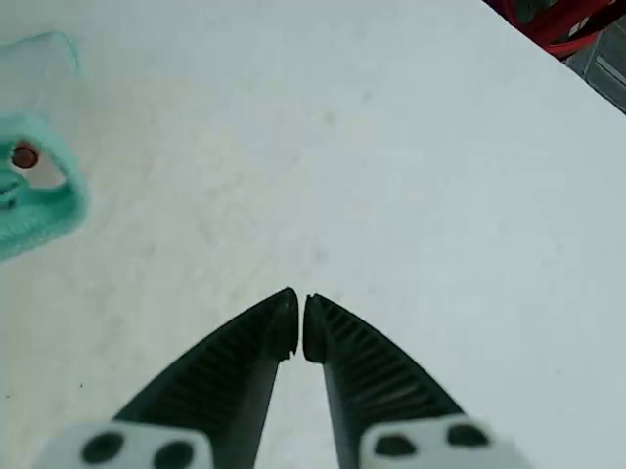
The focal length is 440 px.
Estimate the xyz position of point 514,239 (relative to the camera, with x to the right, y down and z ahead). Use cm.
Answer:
(15.8, 0.4, 36.3)

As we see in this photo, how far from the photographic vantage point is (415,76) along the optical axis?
1.120 ft

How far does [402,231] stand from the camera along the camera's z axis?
0.33 metres

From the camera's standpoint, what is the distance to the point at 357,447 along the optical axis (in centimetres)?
7.9

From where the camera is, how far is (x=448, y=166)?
1.139ft

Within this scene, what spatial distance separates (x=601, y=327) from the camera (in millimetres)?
388

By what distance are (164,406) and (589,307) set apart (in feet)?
1.31

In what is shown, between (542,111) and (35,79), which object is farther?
(542,111)

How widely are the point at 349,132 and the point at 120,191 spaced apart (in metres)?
0.16

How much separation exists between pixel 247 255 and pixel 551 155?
27.2cm

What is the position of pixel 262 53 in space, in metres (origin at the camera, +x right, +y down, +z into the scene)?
(-0.041, -0.125, 0.304)

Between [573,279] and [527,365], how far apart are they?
0.282 feet

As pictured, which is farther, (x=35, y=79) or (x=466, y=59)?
(x=466, y=59)

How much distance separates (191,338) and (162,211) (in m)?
0.08

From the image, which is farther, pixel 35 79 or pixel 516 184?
pixel 516 184

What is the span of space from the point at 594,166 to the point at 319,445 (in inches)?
13.02

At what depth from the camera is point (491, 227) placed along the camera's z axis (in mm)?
357

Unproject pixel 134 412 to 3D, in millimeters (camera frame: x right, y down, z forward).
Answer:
(-35, 33, 83)

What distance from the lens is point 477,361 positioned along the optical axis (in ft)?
1.14

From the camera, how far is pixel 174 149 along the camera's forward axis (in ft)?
0.93

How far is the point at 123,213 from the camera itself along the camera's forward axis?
0.27 metres
